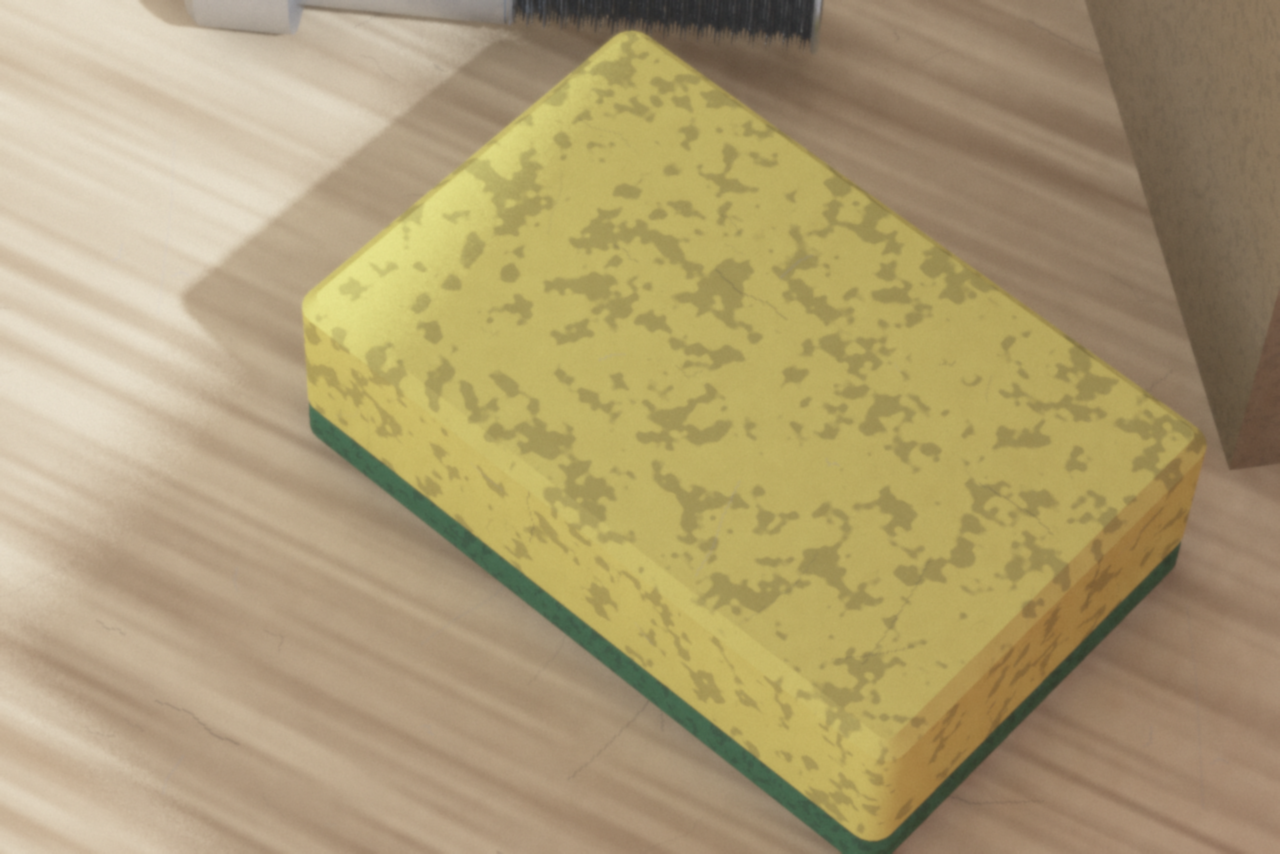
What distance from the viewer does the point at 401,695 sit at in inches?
21.35

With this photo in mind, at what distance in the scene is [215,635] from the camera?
0.547 metres

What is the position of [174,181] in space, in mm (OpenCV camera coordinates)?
(-68, -36, 590)

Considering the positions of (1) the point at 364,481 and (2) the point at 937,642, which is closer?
(2) the point at 937,642

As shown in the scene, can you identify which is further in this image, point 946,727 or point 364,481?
point 364,481

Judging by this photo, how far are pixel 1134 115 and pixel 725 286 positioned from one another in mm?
84

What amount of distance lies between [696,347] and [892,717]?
61 millimetres

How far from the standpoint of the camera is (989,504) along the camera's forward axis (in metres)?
0.525

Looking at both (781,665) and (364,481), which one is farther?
(364,481)

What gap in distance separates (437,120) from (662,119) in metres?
0.051

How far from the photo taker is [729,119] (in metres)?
0.560

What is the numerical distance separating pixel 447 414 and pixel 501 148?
0.146ft

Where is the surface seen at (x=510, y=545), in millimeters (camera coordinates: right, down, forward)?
(-17, 16, 542)

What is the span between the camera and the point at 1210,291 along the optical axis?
0.565 m

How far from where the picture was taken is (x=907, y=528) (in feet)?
1.716

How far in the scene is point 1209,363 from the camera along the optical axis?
22.45 inches

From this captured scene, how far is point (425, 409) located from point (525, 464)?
0.054 ft

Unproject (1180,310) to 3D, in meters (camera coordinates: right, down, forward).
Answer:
(0.078, -0.017, 0.582)

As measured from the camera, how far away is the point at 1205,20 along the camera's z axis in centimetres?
55.0

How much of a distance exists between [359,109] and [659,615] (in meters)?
0.113

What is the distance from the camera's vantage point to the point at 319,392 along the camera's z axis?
1.817ft
